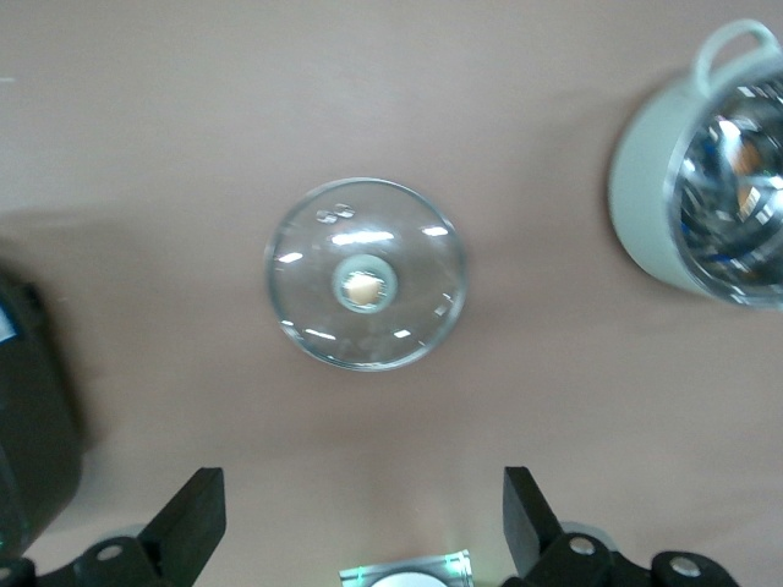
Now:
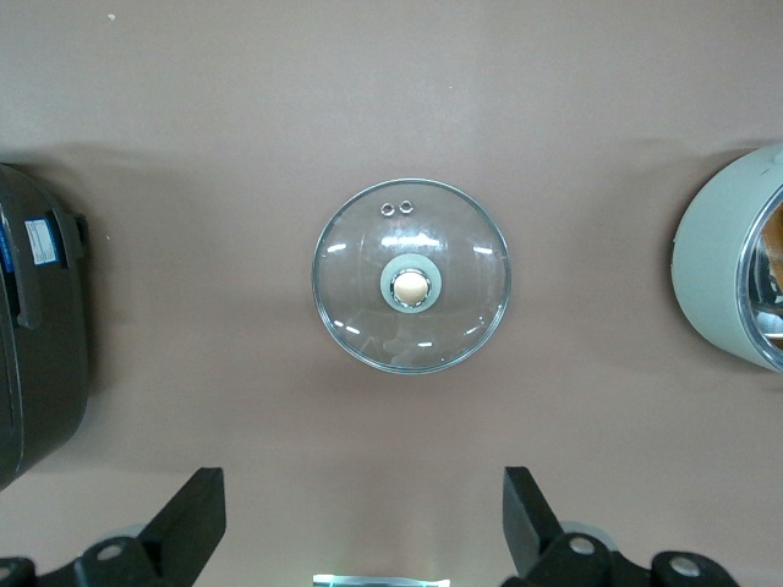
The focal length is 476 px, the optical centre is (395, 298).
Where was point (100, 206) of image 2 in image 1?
[47, 269]
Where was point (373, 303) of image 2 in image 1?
[337, 308]
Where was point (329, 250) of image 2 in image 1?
[278, 269]
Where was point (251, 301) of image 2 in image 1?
[217, 330]
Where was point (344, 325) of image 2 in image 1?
[316, 333]
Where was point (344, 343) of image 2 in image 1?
[319, 353]
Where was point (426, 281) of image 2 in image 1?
[378, 280]
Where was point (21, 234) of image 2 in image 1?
out of view
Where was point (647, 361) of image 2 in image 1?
[610, 305]
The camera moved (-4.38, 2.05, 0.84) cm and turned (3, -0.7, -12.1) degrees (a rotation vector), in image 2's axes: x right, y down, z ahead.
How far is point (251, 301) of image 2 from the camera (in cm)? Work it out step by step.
Same point in image 1: (217, 330)
Lens distortion: small
Corrected for the turn = (217, 330) rotated by (-3, 0.7, 12.1) degrees = (218, 317)
Disparity in x = 218 - 251 = -33 px
Pixels from centre = 218 - 395 = -177 px
Depth = (focal length · move right - pixels from centre · move ahead) / disparity = (476 · (-4.38) - (-177) · 0.84) / (-33) = (-2084.88 - (-148.68)) / (-33) = -1936.2 / (-33) = 58.7 cm
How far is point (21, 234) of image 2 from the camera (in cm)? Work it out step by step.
Same point in image 1: out of view, so can't triangulate
Depth by eye ≈ 44.8 cm
